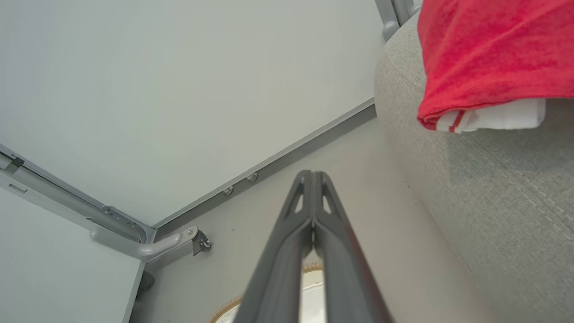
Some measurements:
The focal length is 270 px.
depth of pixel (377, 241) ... 22 in
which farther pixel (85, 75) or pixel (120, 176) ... pixel (120, 176)
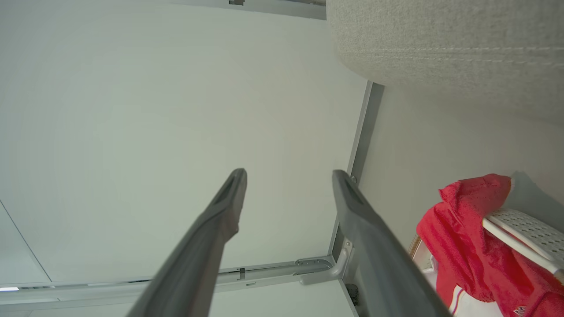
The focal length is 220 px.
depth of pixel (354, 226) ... 3 in
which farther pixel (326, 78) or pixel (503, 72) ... pixel (326, 78)
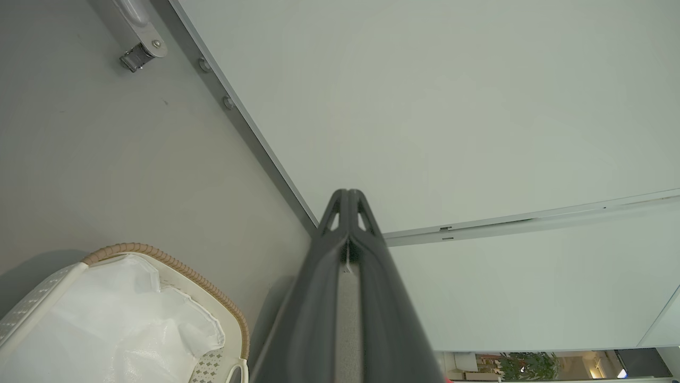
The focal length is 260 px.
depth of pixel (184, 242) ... 22 in
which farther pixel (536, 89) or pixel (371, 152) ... pixel (371, 152)
